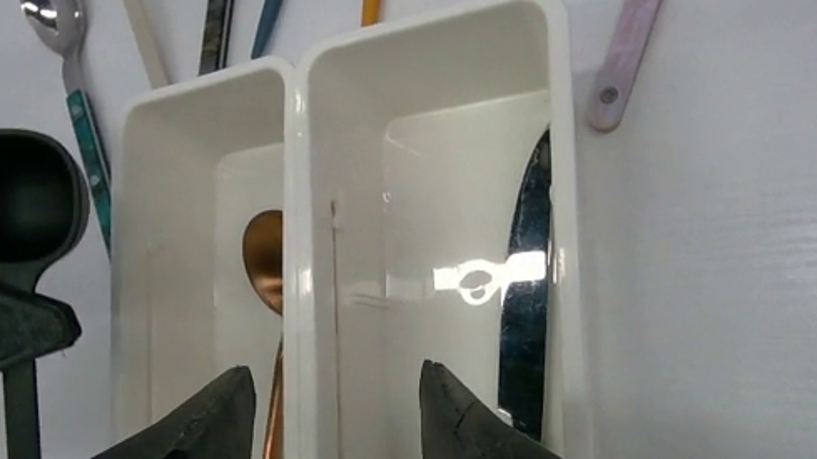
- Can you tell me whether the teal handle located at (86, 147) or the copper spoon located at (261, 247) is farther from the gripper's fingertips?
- the teal handle
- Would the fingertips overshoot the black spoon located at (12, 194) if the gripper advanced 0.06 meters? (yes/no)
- no
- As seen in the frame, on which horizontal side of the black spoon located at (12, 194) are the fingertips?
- right
